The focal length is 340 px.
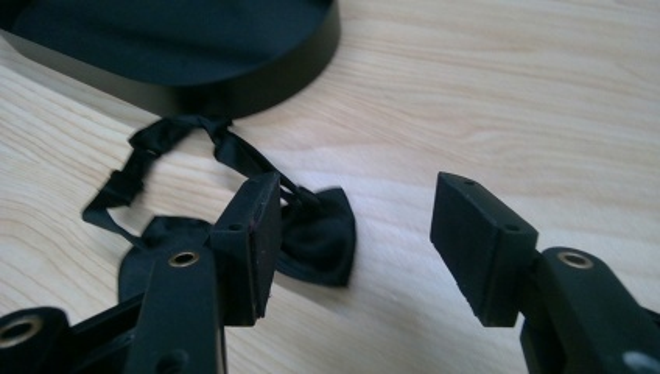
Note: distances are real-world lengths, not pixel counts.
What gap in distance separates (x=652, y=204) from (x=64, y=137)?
0.309 metres

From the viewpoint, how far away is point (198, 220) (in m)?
0.154

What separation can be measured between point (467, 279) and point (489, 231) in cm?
1.7

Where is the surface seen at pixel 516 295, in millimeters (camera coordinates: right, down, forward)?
(42, 24, 75)

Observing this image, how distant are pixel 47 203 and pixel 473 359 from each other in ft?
0.718

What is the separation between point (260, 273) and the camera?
7.7 centimetres

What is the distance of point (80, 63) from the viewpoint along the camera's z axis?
19.8 centimetres

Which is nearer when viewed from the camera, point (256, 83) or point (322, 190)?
point (322, 190)

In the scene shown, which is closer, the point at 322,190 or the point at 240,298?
the point at 240,298

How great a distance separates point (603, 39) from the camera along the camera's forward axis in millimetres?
197

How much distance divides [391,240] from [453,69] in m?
0.115

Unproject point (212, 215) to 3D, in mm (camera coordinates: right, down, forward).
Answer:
(-57, 14, 165)

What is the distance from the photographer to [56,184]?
18.6cm

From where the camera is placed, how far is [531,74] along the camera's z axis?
0.621 feet

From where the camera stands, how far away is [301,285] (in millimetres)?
142

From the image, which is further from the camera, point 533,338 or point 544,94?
point 544,94

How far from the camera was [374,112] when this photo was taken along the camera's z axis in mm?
187

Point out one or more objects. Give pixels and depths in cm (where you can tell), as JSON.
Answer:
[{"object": "black oval tray", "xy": [234, 86], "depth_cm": 17.5}, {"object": "pale wood-grain table", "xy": [505, 94], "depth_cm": 18.4}, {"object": "black fabric bow tie", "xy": [312, 234]}]
